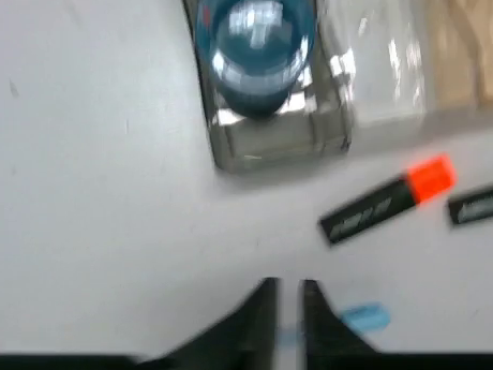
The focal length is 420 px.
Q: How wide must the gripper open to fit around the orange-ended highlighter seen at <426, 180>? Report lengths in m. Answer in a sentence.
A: Width-wise, the orange-ended highlighter seen at <426, 180> comes in at 0.024 m.
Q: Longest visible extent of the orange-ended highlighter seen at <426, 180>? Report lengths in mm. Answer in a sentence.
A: Lengthwise, the orange-ended highlighter seen at <426, 180> comes in at around 106 mm.
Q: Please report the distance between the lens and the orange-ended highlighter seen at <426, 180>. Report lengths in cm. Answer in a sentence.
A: In camera coordinates, the orange-ended highlighter seen at <426, 180> has a depth of 30.4 cm.
